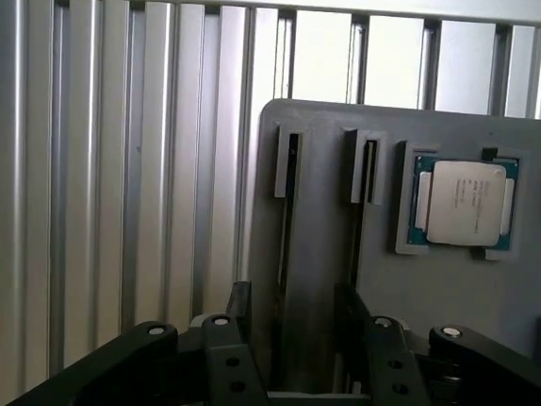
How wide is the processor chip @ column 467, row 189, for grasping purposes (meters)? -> 0.037 m.
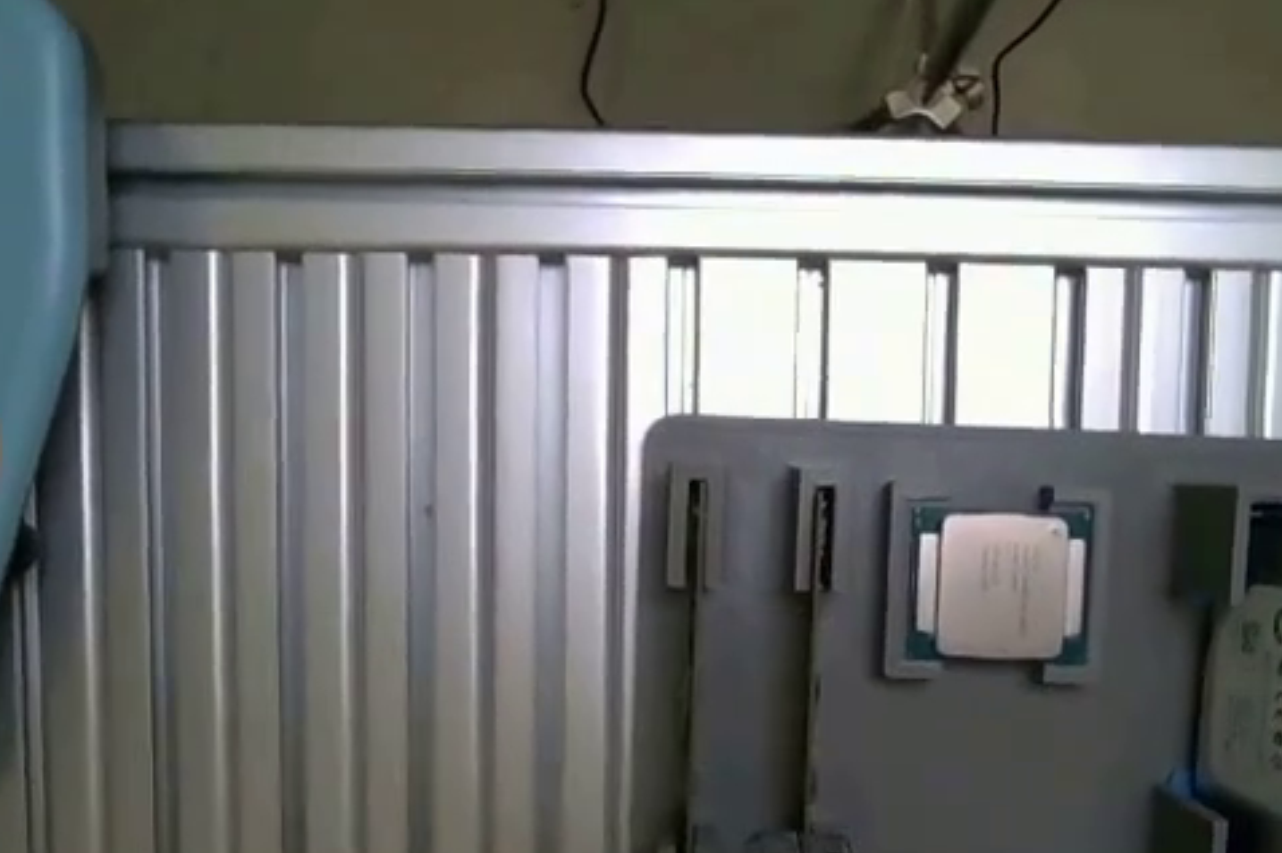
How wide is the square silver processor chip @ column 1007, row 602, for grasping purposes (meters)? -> 0.040 m.
